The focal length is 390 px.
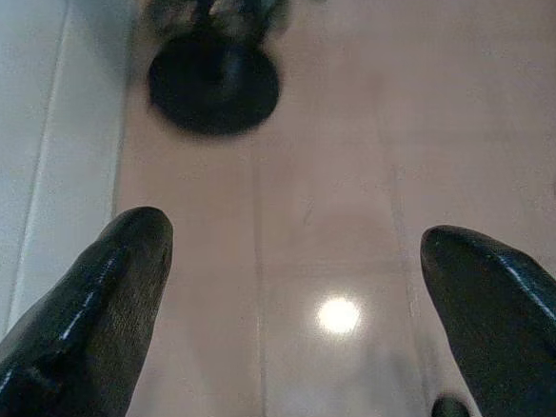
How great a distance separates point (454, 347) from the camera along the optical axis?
8.8cm

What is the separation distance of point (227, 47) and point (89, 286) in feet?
2.794

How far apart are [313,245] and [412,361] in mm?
267

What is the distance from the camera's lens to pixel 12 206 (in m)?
0.413

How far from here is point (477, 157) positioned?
81.5 cm

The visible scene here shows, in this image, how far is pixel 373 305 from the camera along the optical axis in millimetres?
711

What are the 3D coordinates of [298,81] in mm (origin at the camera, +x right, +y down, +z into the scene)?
(45, -276, 844)

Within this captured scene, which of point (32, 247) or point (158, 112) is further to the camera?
point (158, 112)

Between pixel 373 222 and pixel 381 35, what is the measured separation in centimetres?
43.2

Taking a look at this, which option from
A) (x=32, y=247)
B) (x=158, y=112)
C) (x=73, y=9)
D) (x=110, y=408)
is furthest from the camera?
(x=158, y=112)

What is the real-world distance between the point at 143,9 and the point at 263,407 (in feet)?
2.866

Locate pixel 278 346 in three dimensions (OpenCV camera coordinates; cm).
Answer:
(0.1, 24.1, 68.0)

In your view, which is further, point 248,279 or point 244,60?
point 244,60

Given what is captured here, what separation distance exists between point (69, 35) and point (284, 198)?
0.447 m

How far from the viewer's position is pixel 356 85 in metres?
0.843

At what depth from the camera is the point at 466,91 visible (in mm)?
847

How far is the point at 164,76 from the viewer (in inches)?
32.49

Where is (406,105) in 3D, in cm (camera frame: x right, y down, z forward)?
(27.5, -22.1, 83.5)

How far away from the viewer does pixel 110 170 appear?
0.720 meters

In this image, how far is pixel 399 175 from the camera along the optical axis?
798 mm

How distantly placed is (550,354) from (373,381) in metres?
0.680

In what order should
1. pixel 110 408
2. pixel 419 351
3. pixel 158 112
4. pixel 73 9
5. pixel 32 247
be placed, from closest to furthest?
pixel 110 408
pixel 32 247
pixel 73 9
pixel 419 351
pixel 158 112

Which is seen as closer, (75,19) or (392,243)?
(75,19)
